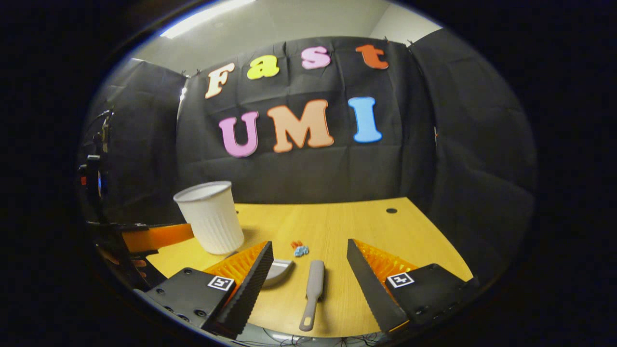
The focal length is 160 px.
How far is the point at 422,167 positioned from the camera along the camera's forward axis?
2.380ft

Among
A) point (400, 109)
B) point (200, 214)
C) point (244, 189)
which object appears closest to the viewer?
point (200, 214)

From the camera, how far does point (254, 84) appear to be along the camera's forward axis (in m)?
0.740

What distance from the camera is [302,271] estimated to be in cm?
34.6

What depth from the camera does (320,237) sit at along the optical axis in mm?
490

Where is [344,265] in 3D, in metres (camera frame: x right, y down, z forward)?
(0.098, 0.218, 0.344)

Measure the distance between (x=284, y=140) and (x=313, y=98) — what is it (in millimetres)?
310

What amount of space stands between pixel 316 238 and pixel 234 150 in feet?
2.479

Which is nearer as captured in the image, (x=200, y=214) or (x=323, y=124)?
(x=200, y=214)

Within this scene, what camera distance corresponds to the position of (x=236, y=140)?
85.9cm

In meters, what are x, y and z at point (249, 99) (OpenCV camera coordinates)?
(-0.333, -0.608, 0.774)

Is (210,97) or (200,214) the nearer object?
(200,214)

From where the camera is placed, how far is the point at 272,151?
84.6 centimetres

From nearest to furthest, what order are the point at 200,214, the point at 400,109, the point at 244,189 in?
the point at 200,214 < the point at 400,109 < the point at 244,189

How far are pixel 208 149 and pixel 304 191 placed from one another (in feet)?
2.368

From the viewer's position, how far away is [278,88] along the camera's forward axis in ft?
2.405

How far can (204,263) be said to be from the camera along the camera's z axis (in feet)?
1.217

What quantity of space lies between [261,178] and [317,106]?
1.812ft

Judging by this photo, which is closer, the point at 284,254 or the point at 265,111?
the point at 284,254

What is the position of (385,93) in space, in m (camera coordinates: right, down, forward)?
(0.446, -0.594, 0.644)

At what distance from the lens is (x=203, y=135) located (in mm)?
881

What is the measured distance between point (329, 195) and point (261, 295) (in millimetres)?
682

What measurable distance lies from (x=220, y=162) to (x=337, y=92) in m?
0.848
